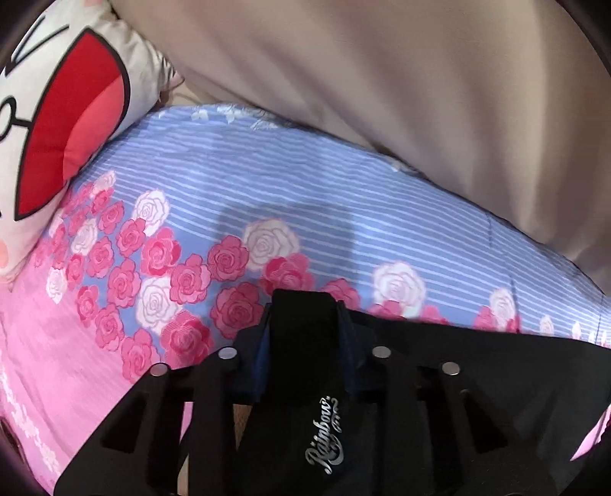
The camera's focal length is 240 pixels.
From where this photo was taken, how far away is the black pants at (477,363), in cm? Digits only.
11.3

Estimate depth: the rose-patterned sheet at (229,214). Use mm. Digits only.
152

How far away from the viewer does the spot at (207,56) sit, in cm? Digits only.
12.8

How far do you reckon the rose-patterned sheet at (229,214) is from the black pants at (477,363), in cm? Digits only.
20.3

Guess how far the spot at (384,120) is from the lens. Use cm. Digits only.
13.3

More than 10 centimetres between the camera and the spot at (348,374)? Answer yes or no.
No

